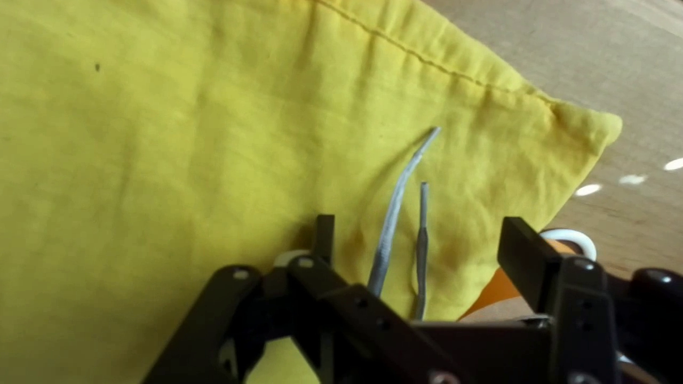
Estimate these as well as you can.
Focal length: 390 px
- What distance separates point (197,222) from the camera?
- 5.9 inches
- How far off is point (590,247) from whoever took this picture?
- 10.0 inches
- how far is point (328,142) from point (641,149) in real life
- 7.3 inches
